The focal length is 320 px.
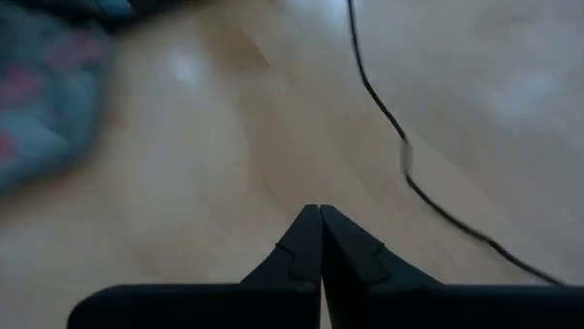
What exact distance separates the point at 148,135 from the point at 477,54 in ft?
0.784

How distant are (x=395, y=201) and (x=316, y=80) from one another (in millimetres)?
116

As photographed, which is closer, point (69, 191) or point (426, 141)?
point (426, 141)

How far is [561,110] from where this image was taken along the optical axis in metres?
0.159

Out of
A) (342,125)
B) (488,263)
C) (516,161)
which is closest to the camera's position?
(488,263)

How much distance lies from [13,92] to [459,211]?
41.2 cm

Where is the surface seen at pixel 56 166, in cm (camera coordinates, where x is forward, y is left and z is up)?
(24.4, 18.5, -0.2)

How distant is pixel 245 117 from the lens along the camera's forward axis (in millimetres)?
224

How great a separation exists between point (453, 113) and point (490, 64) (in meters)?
0.050

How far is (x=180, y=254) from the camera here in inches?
6.36

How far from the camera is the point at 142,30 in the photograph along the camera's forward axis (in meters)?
0.404

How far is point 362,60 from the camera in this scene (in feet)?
0.759

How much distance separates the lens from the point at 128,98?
0.288 meters

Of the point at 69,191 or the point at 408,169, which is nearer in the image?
the point at 408,169

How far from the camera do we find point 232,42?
1.017ft

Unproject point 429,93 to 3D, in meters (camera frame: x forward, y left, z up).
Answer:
(0.192, -0.084, 0.043)

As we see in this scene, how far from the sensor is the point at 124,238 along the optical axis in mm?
178
